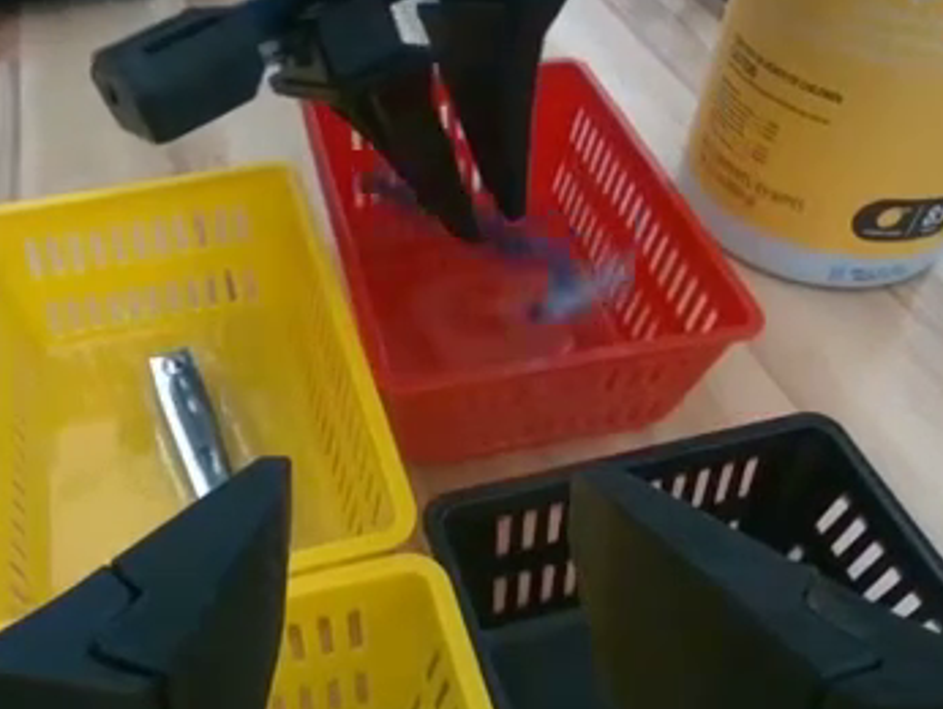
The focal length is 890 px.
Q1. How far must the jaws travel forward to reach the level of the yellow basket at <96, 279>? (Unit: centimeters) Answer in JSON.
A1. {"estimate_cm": 20.1}

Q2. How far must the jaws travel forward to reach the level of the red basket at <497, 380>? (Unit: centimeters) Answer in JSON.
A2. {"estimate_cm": 13.0}

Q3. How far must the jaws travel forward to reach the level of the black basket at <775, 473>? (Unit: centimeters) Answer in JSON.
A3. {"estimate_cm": 11.0}

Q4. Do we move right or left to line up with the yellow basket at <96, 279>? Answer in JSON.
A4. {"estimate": "left"}

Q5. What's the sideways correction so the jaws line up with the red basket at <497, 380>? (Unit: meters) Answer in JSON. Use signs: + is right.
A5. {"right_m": 0.025}

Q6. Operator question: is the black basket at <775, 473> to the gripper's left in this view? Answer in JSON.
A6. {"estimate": false}

